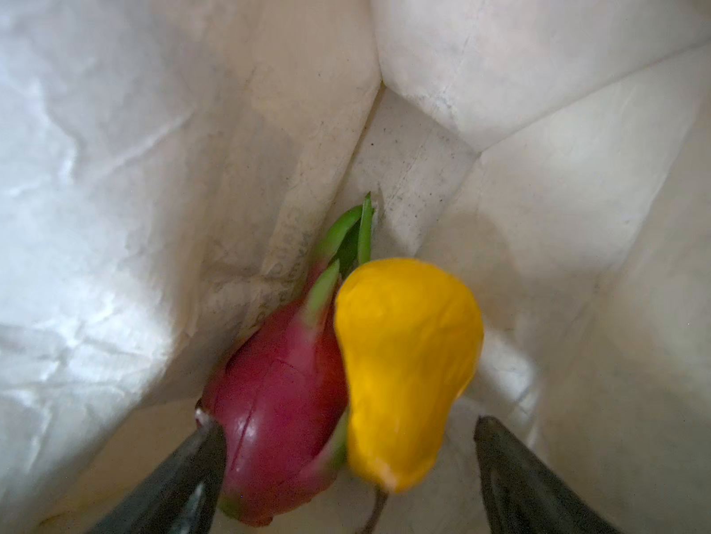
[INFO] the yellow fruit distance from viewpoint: 10.6 cm.
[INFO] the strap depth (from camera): No strap in view.
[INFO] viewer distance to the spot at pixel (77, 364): 7.9 cm.
